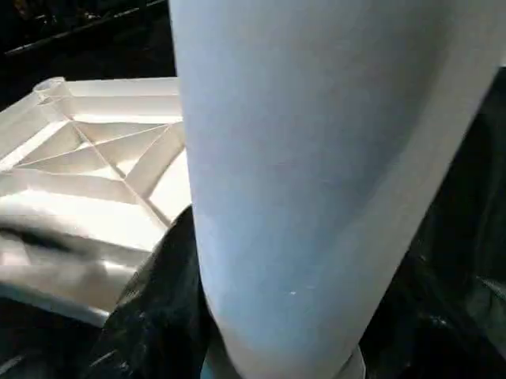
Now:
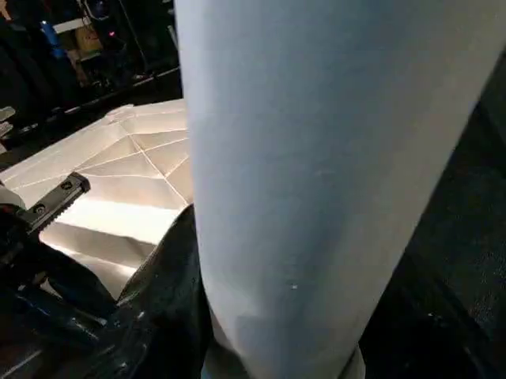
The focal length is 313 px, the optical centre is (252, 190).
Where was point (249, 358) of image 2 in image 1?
out of view
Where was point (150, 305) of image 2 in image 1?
on the gripper
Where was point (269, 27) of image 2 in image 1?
out of view
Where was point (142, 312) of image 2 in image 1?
on the gripper
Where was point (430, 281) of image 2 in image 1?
on the gripper
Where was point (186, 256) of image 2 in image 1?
on the gripper
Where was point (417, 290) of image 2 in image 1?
on the gripper
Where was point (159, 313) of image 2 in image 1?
on the gripper
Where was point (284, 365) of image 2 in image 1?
out of view
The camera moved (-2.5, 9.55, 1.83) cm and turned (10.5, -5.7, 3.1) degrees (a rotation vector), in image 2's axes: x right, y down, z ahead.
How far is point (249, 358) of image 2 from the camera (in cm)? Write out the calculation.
Match in image 1: out of view, so can't triangulate
Depth ≈ 7.2 cm
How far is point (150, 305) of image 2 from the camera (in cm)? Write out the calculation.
Match in image 1: it moves with the camera, so can't triangulate
Depth ≈ 6.4 cm
